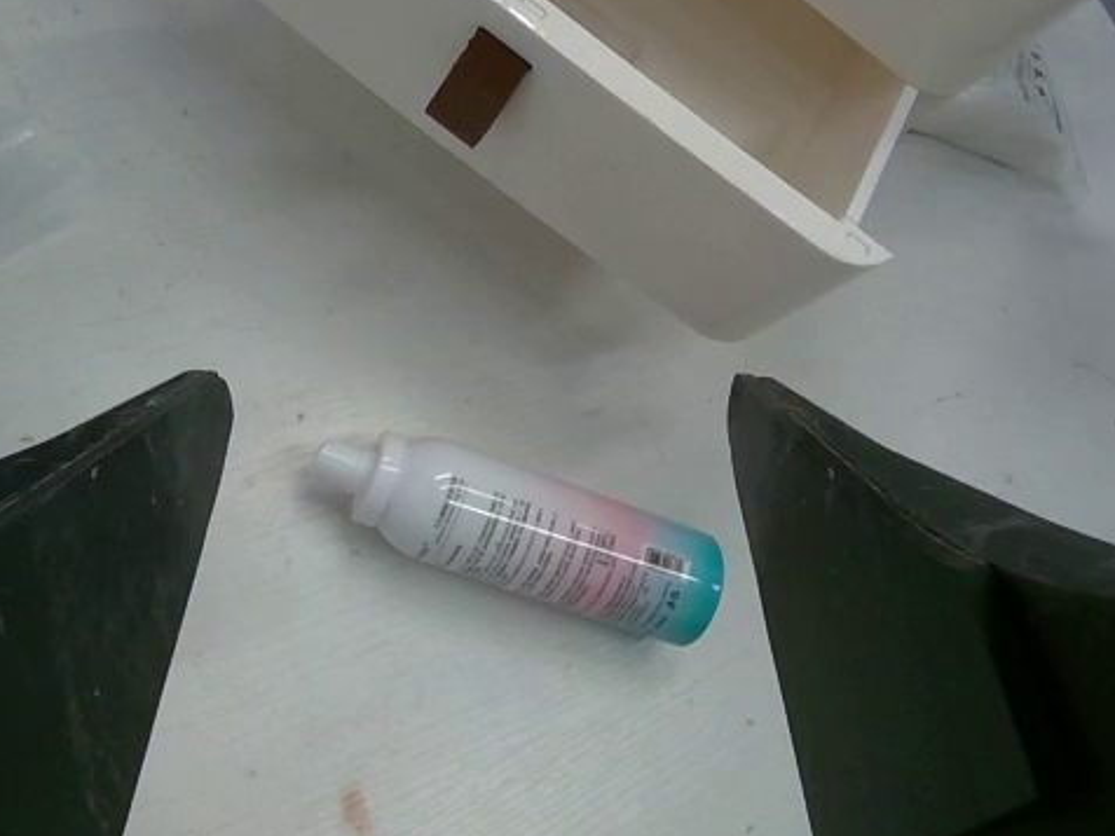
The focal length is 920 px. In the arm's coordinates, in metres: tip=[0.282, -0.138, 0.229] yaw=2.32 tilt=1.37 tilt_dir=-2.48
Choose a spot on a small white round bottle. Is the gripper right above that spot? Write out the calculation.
Small white round bottle: pixel (542, 539)
Going straight down, the gripper lands at: (274, 589)
Gap right in the image ≈ 0.085 m
Gap up in the image ≈ 0.015 m
Image right, in the arm's axes = (cos(yaw), sin(yaw)) = (cos(2.32), sin(2.32)) = (-0.681, 0.732)
Image up, in the arm's axes = (-sin(yaw), cos(yaw)) = (-0.732, -0.681)
Move = gap right * image right + gap up * image up = 0.085 * (-0.681, 0.732) + 0.015 * (-0.732, -0.681) = (-0.069, 0.052) m
Goal = tip + move = (0.282, -0.138) + (-0.069, 0.052) = (0.213, -0.086) m
Length of the move = sqrt((-0.069)^2 + 0.052^2) = 0.086 m
Lined up (within 0.02 m)? 0.086 >= 0.02, so no
